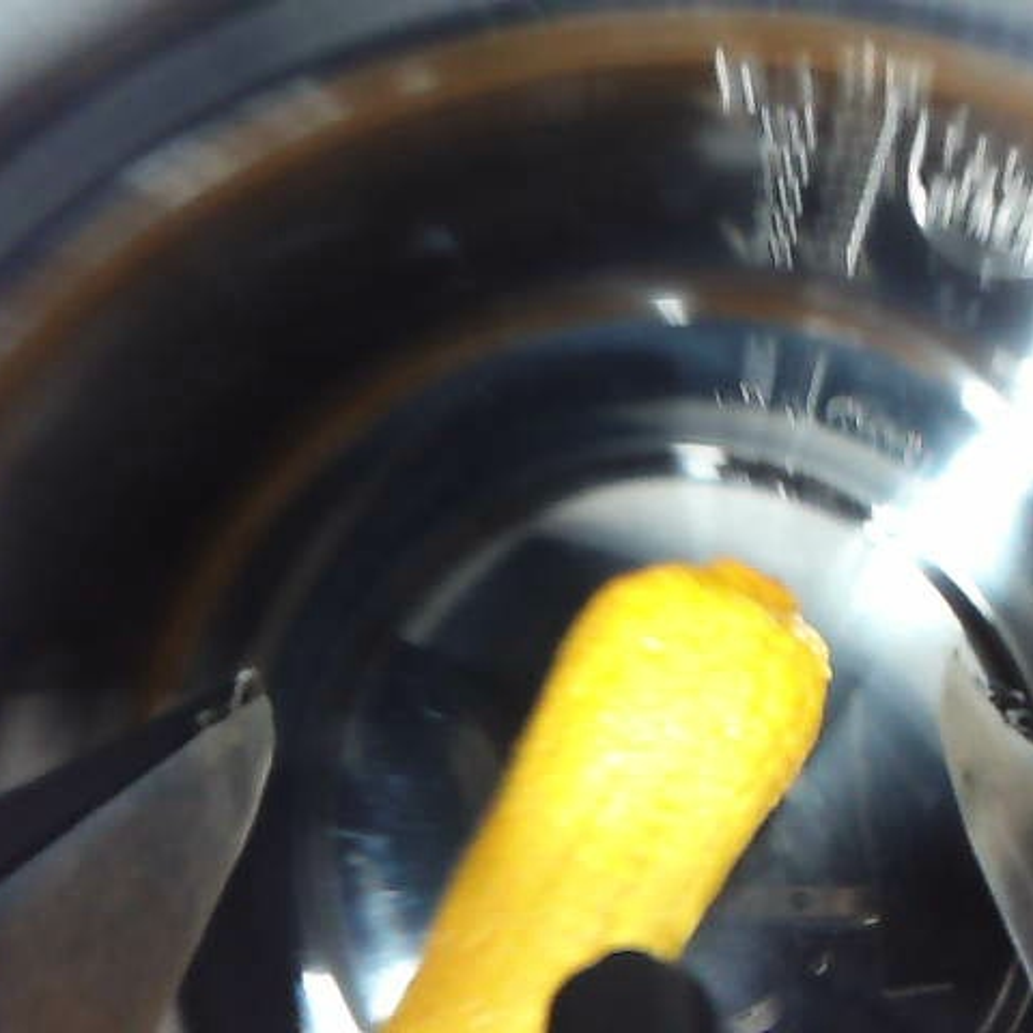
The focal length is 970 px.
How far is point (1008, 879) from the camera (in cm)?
8.3
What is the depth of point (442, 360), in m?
0.168
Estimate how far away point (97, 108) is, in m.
0.127
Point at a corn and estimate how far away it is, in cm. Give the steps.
Location: (640, 775)
Opposite edges: (507, 771), (725, 874)
Size in pixels = √((725 − 507)² + (874 − 771)²) = 241 px
Physical size ≈ 3.6 cm
Distance from the camera = focal length × physical size ÷ size in pixels = 970 × 3.6 ÷ 241 = 14.5 cm
